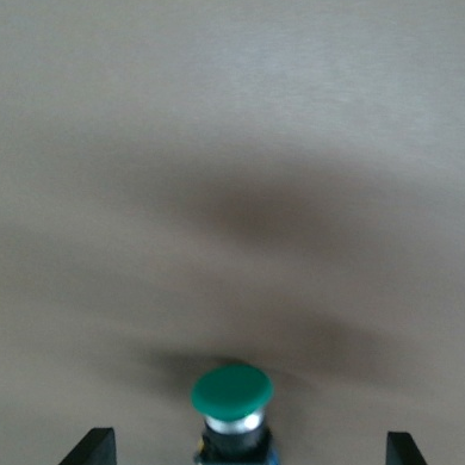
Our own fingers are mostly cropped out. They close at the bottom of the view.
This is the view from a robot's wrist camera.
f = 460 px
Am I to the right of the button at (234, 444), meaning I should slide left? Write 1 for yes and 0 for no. 1
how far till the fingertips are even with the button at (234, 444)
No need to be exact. around 49 mm
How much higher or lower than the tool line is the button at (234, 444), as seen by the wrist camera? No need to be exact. 25 mm down
